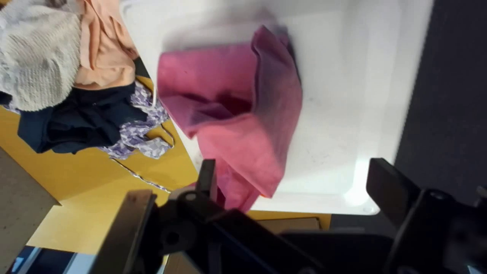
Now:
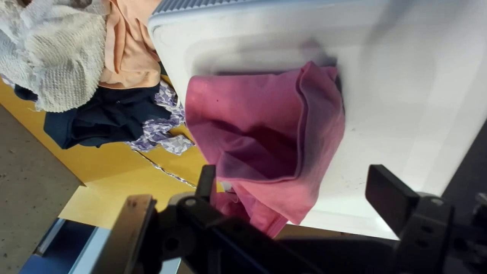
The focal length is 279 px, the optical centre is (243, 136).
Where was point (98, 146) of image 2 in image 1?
[74, 152]
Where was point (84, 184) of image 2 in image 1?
[59, 203]
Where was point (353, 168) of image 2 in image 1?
[316, 140]
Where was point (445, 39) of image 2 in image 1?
[372, 2]
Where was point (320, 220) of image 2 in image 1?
[294, 202]
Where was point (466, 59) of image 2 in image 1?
[391, 21]
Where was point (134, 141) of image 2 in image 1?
[111, 147]
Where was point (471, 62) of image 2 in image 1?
[396, 23]
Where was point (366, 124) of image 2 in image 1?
[321, 92]
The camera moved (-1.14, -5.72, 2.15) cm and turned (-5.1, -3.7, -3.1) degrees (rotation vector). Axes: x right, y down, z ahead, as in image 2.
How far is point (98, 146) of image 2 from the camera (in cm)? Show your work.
Match in image 1: (74, 152)
Lens distortion: small
Corrected for the turn = (74, 152) rotated by (5.1, 3.7, 3.1) degrees = (98, 119)
Shift in y = 119 − 146 = -27 px
Pixels from centre = 119 − 136 = -17 px
Depth = (focal length × move down − pixels from centre × move ahead) / shift = (279 × (-5.72) − (-17) × 2.15) / (-27) = (-1595.88 − (-36.55)) / (-27) = -1559.33 / (-27) = 57.8 cm
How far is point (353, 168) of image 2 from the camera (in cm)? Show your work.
Match in image 1: (316, 140)
Lens distortion: small
Corrected for the turn = (316, 140) rotated by (5.1, 3.7, 3.1) degrees = (336, 119)
Shift in y = 119 − 168 = -49 px
Pixels from centre = 119 − 136 = -17 px
Depth = (focal length × move down − pixels from centre × move ahead) / shift = (279 × (-5.72) − (-17) × 2.15) / (-49) = (-1595.88 − (-36.55)) / (-49) = -1559.33 / (-49) = 31.8 cm
